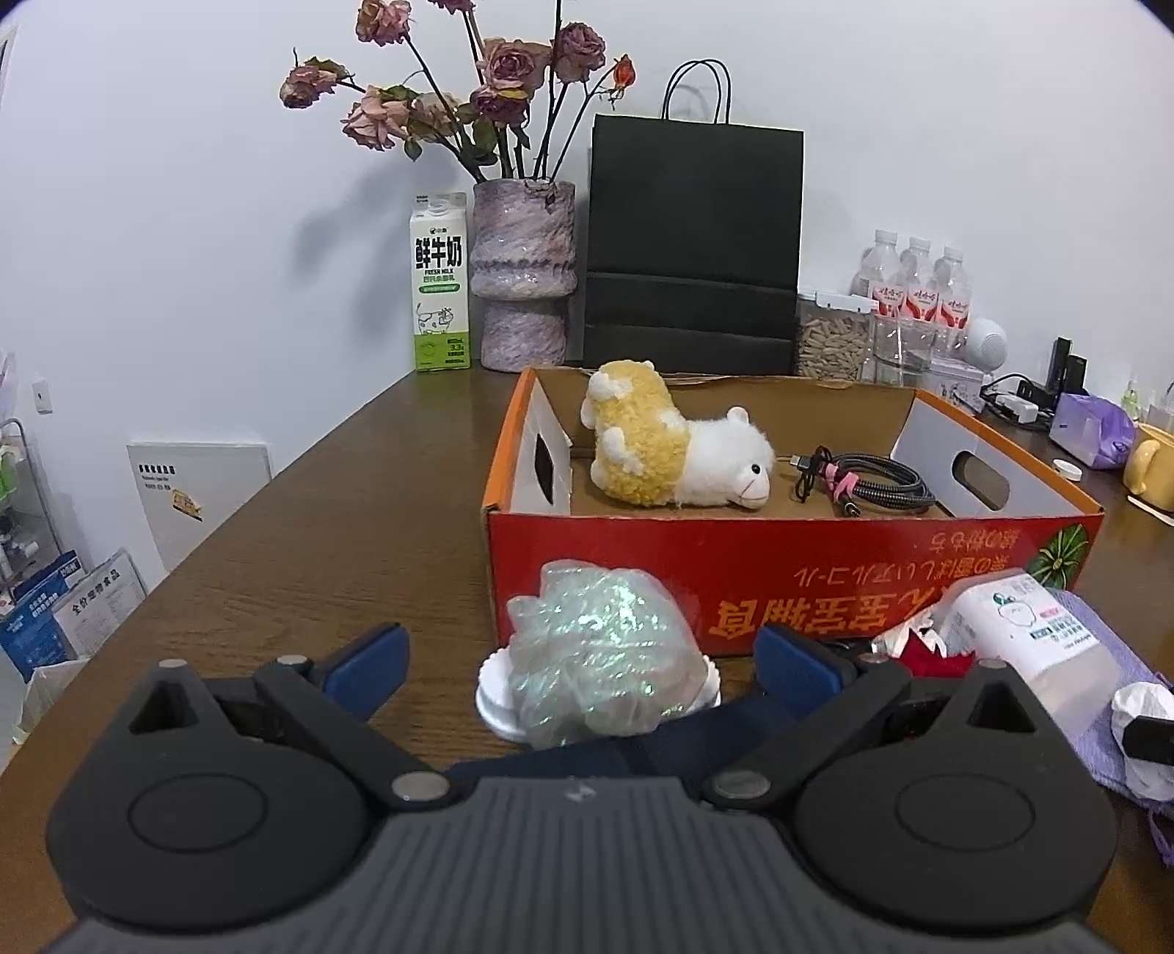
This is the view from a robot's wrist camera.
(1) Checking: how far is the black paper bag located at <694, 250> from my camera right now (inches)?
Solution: About 23.3 in.
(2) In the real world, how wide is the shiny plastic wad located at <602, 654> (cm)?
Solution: About 5.6 cm.
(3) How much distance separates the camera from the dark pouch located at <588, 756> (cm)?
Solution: About 15.2 cm.
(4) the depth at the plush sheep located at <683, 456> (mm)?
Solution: About 329 mm.
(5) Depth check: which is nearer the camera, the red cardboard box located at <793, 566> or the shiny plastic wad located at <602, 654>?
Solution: The shiny plastic wad.
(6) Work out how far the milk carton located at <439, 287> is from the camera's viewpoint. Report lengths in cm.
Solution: About 64.4 cm.
